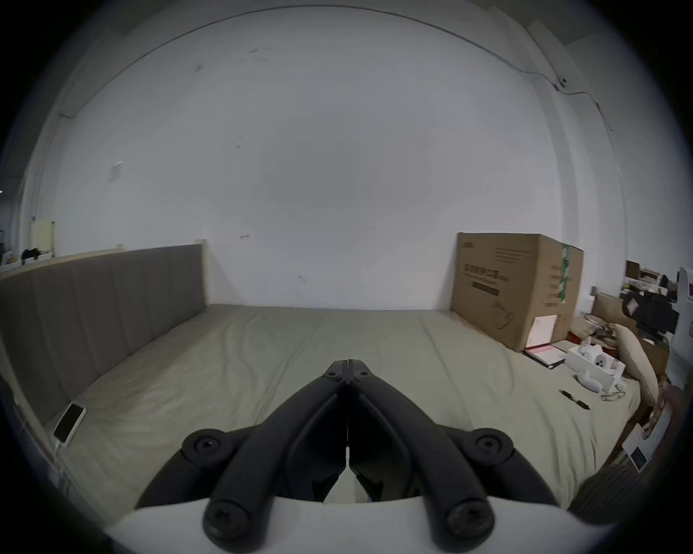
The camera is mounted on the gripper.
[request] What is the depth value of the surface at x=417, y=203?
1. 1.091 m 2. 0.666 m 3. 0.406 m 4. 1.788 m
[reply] 1.
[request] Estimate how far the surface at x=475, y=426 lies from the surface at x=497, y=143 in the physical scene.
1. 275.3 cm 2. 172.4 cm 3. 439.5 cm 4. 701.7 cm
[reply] 2.
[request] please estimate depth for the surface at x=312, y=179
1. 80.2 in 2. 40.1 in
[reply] 2.
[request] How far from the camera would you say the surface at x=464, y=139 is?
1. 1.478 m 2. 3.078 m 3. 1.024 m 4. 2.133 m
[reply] 3.
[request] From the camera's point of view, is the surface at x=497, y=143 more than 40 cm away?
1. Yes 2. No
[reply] 1.
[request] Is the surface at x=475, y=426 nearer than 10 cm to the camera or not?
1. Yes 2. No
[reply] 2.
